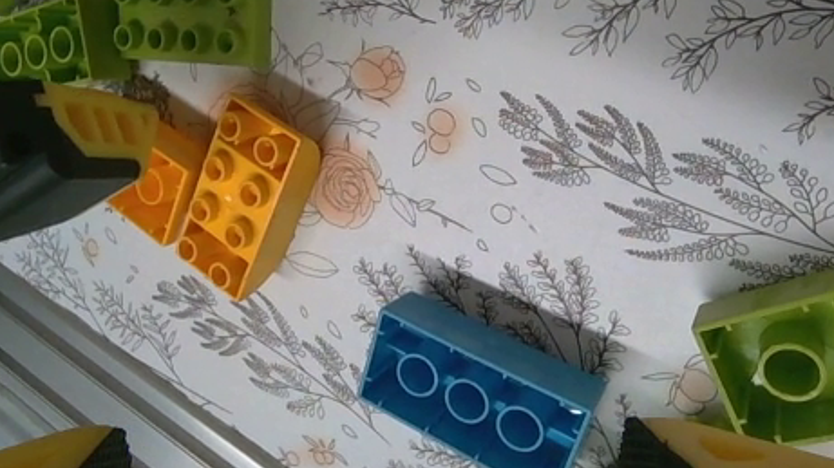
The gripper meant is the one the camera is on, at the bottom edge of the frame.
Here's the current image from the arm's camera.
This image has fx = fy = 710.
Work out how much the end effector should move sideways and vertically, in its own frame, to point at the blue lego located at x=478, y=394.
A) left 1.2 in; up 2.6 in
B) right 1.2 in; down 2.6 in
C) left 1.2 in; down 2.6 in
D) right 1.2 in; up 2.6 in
B)

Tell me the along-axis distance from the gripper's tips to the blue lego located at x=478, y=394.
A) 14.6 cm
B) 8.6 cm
B)

